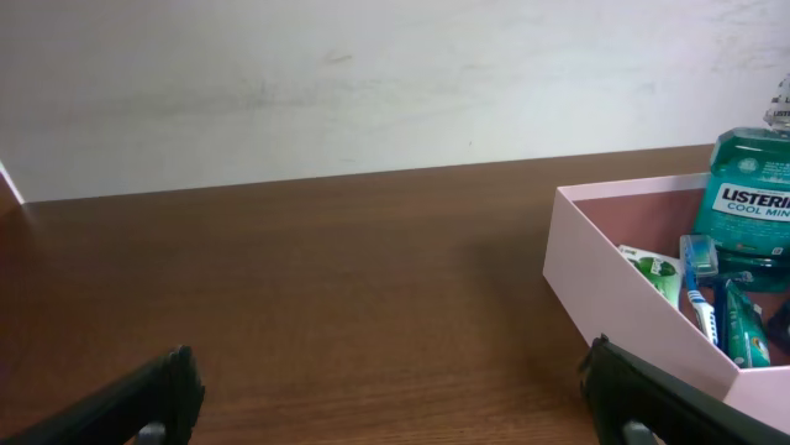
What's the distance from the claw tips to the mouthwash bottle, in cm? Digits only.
36.7
